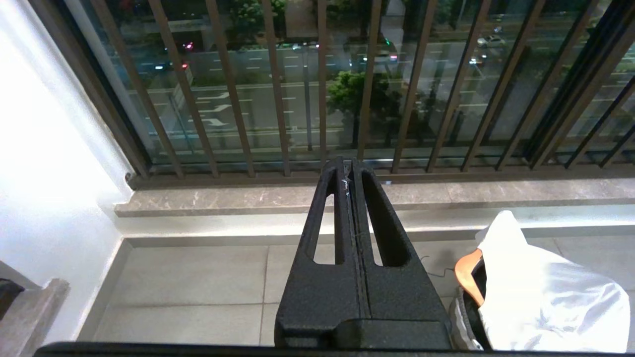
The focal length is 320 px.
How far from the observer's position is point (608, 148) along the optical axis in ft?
3.653

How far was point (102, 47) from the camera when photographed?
85.6 cm

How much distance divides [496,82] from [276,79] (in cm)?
61.6

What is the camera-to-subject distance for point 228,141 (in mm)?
1054

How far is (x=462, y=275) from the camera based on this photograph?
33.34 inches

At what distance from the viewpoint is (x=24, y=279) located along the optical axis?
2.832 ft

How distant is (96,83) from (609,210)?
1.783 metres

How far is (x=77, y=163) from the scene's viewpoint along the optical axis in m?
0.964

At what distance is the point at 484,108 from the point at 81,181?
50.44 inches

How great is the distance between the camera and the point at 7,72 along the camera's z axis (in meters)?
0.746

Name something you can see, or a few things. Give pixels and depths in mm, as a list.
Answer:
- white wall (44,148): 902 mm

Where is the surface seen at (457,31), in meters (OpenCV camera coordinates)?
(0.341, -0.364, 0.801)

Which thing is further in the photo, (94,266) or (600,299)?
(94,266)

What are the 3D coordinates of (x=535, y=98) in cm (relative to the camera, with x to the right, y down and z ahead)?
(62.9, -23.2, 93.9)

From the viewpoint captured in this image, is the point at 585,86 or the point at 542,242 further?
the point at 542,242

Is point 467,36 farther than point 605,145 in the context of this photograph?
No

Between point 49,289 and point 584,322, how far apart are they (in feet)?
4.662

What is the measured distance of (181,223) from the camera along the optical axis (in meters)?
1.205
